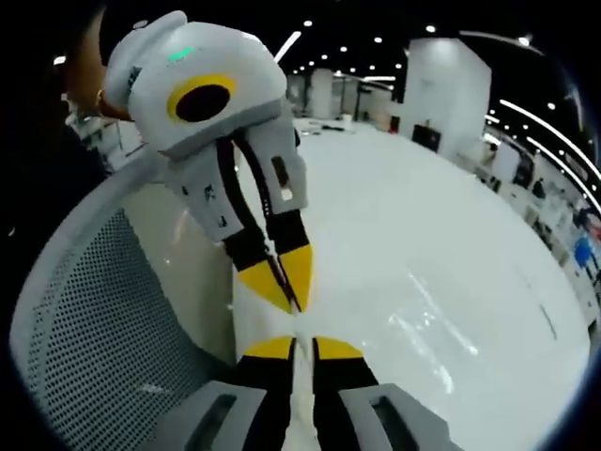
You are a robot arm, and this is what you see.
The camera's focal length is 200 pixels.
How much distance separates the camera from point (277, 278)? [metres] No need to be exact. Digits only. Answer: 0.13
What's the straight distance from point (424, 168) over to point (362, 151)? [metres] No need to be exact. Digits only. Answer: 0.22
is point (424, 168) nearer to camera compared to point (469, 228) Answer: no
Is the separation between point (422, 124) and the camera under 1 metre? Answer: no
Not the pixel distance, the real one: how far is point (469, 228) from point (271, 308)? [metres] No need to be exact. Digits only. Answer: 0.42
